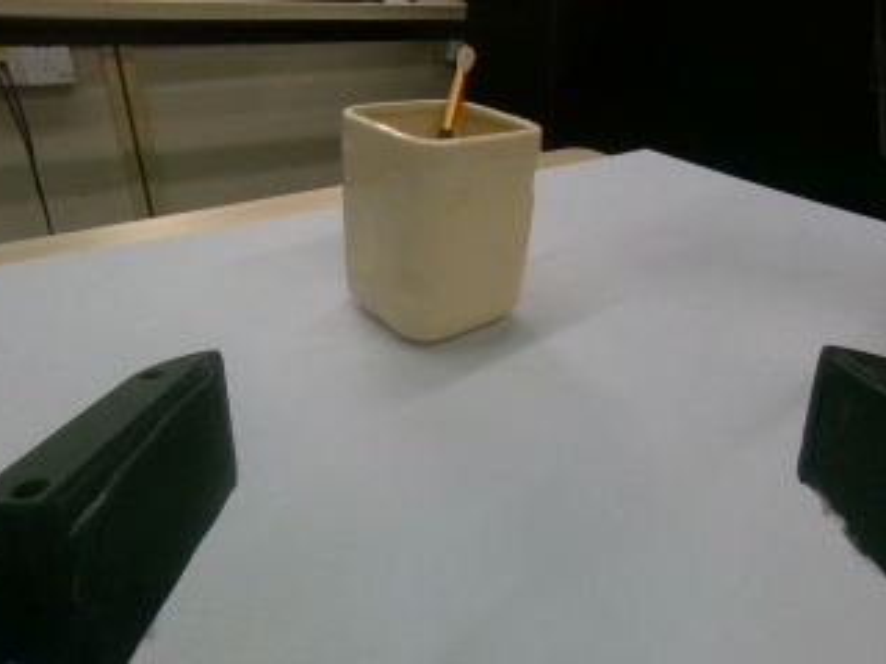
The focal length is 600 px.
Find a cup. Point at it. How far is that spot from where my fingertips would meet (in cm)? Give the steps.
Where the fingertips would meet: pixel (513, 366), depth ≈ 11.2 cm
Cup: pixel (441, 219), depth ≈ 27.5 cm
Forward = object depth − fingertip depth = 27.5 − 11.2 = 16.3 cm
Right of the fingertips ≈ -1.7 cm
Down from the fingertips ≈ -5.7 cm
Total distance = √(forward² + right² + down²) = √(16.3² + (-1.7)² + (-5.7)²) = 17.4 cm
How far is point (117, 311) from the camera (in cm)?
32.7
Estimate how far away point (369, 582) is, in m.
0.20
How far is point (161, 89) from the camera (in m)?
1.32
